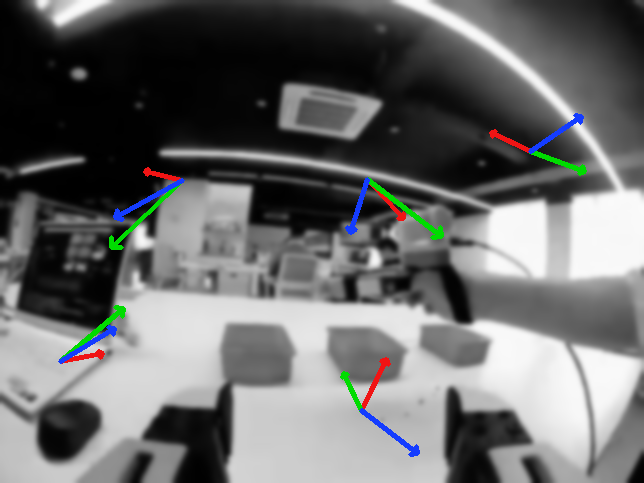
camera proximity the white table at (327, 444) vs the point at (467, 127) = white table at (327, 444)
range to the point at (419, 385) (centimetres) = 37
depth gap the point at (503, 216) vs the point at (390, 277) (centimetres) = 360
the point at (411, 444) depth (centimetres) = 21
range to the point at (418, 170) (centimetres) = 380
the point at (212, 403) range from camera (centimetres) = 8
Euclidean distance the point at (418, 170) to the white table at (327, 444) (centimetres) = 410
